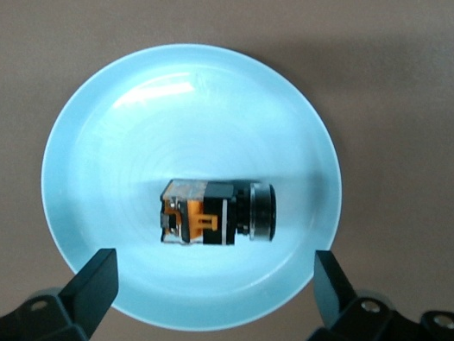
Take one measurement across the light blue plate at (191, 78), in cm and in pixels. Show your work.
Actual size: about 18.5 cm
Edge pixels: (78, 88), (305, 284)
Size in pixels = sqrt((305 - 78)^2 + (284 - 88)^2) = 300 px
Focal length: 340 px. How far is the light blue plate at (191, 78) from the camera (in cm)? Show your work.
Distance from the camera = focal length * actual size / size in pixels = 340 * 18.5 / 300 = 21.0 cm
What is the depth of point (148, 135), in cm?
21.1
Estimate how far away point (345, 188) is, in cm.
22.0
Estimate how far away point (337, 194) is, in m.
0.203
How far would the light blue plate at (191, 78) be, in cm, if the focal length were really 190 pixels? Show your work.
Distance from the camera = focal length * actual size / size in pixels = 190 * 18.5 / 300 = 11.7 cm
